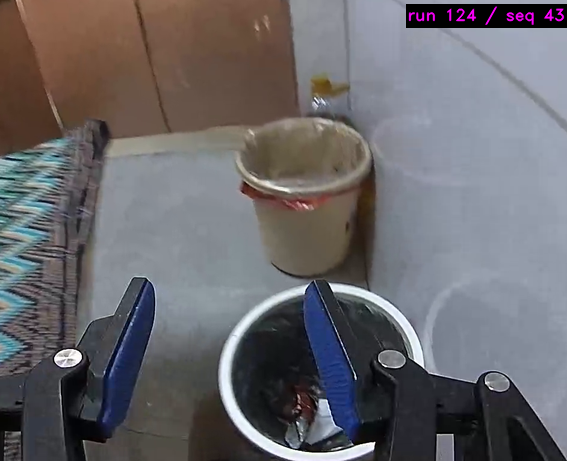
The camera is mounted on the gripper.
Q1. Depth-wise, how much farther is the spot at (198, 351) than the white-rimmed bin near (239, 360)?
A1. By about 10.9 inches.

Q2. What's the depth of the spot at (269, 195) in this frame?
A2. I'd say 26.8 inches.

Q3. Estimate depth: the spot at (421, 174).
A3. Estimated at 17.0 inches.

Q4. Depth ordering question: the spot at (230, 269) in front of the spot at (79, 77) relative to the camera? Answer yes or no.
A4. yes

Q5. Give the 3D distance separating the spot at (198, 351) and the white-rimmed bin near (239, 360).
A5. They're about 12.3 inches apart.

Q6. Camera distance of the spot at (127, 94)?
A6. The spot at (127, 94) sits about 44.4 inches away.

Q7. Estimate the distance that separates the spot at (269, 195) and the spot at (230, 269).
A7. Roughly 11.2 inches.

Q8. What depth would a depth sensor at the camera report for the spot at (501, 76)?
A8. Looks like 8.4 inches.

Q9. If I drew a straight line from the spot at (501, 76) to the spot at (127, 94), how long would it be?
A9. ~47.3 inches

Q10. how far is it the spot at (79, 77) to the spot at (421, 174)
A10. Around 46.3 inches, point to point.

